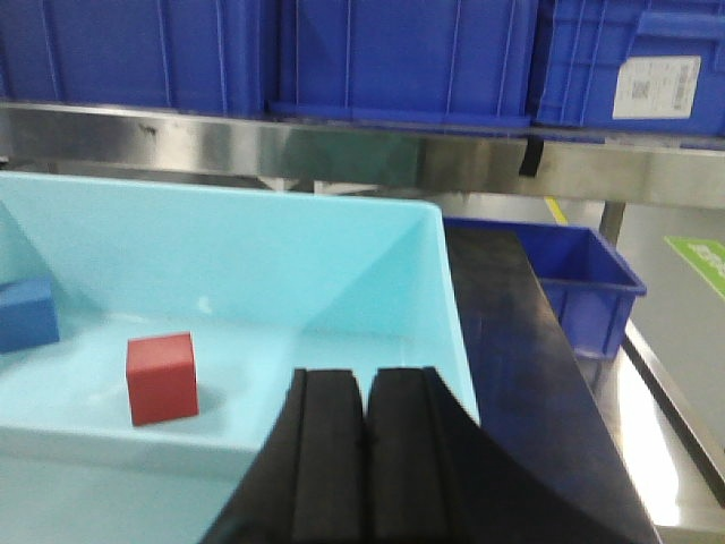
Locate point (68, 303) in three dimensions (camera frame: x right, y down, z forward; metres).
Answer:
(-0.216, 0.037, 0.415)

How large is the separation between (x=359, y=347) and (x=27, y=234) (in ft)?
0.812

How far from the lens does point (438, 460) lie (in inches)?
3.20

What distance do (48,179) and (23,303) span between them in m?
0.086

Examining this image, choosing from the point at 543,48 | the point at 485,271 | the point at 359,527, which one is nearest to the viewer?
the point at 359,527

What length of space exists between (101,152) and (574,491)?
55.9cm

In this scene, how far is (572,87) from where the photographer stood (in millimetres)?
733

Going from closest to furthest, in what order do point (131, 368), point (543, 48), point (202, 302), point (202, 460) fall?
point (202, 460) → point (131, 368) → point (202, 302) → point (543, 48)

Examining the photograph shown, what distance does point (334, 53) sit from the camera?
2.386 ft

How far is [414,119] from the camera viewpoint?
73.9 centimetres

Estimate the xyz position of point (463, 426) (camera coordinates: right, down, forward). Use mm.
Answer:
(16, 28, 91)

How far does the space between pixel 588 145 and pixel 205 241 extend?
39.4 cm

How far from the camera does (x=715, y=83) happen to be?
72.4cm

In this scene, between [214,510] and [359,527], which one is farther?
[214,510]

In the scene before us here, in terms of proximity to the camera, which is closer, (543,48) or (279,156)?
(279,156)

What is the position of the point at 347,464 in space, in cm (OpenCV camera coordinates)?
(-0.2, 3.1, 8.2)

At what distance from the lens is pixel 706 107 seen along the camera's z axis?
28.88 inches

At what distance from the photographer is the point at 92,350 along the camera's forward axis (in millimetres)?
369

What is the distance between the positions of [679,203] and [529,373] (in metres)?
0.323

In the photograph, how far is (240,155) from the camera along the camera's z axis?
59.9 centimetres

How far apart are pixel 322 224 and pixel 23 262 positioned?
21.7 cm

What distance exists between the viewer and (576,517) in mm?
72

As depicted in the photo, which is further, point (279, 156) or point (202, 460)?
point (279, 156)
